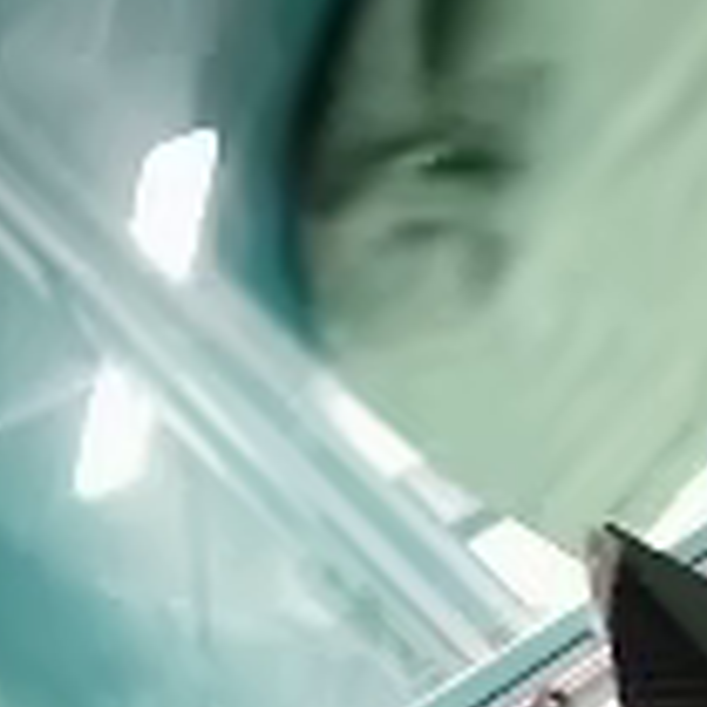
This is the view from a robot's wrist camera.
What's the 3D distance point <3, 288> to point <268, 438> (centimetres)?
Best guess: 7.7 centimetres.
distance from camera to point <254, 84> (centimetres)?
Depth: 20.6 centimetres.
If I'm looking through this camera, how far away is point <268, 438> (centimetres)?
Roughly 26.8 centimetres.
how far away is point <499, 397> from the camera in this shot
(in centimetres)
31.7 centimetres, roughly.
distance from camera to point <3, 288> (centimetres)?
Approximately 20.0 centimetres.
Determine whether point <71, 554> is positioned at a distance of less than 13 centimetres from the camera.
Nope.
